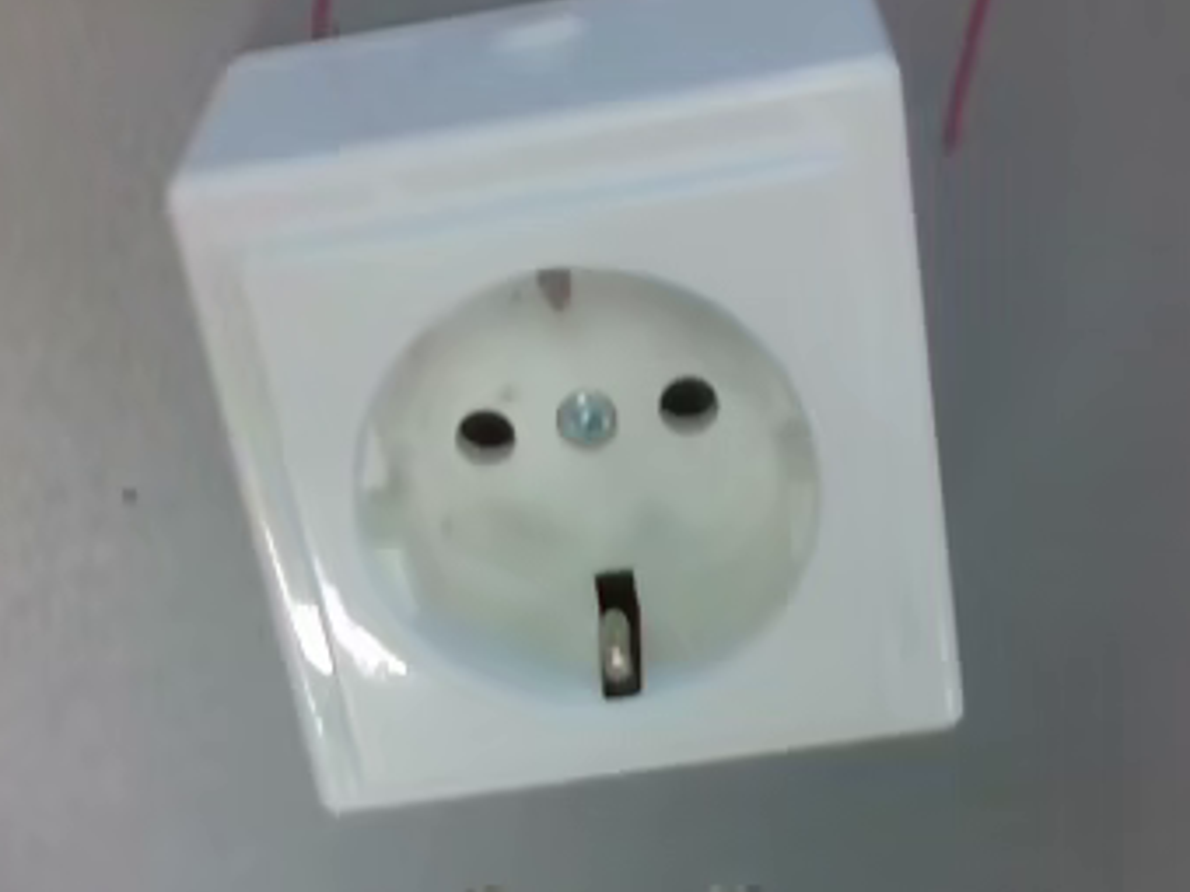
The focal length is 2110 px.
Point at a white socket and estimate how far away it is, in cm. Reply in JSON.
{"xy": [558, 274], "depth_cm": 17.5}
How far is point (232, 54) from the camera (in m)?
0.216
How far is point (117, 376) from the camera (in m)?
0.231
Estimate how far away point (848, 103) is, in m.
0.169
